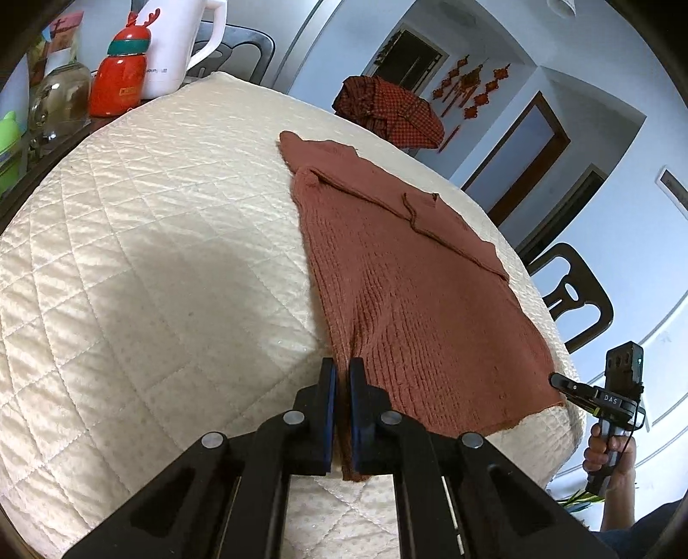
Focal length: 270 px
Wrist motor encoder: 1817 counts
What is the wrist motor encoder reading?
1817 counts

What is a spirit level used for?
It is used to check whether a surface is perfectly horizontal or vertical.

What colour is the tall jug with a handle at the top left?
White

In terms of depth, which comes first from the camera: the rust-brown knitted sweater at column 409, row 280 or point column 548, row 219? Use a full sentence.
Between the rust-brown knitted sweater at column 409, row 280 and point column 548, row 219, the one more in the foreground is the rust-brown knitted sweater at column 409, row 280.

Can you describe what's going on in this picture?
Two grippers, one held by a person's hand on the right, are at the edges of a reddish-brown knitted garment lying on a table with a cream quilted cover.

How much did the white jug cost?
I can't tell its price from the photo.

